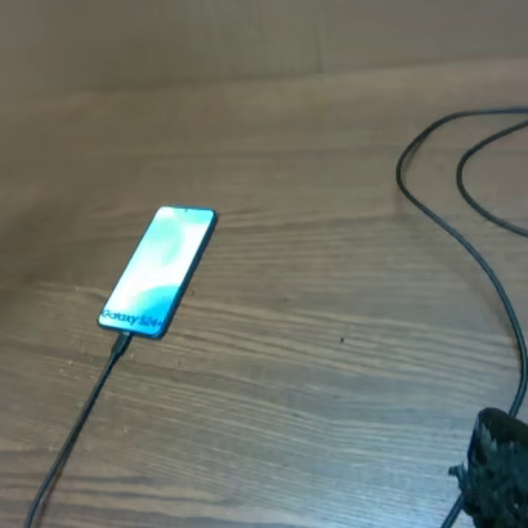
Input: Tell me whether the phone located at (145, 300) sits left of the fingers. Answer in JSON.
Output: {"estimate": true}
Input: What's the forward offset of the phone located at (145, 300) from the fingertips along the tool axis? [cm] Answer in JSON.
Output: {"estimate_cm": 35.3}
